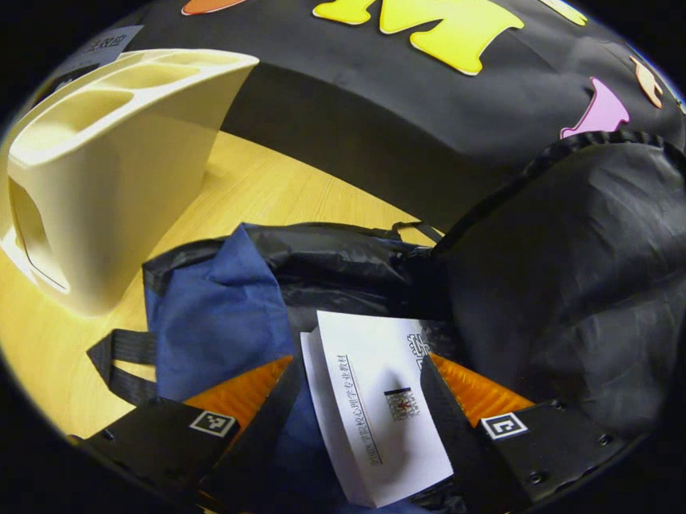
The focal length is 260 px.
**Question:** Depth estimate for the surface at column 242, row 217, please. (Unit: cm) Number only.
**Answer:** 27.6

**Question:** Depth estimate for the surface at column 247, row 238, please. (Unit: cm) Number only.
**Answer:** 17.1

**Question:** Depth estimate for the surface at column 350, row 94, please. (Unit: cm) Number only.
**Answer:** 34.2

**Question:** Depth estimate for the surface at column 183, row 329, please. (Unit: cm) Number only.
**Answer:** 12.6

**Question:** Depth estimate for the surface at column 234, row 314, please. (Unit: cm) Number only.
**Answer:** 15.1

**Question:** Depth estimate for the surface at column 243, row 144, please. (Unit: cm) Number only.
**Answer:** 39.1

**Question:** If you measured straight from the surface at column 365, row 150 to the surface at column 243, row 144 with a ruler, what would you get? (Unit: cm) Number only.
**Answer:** 22.4

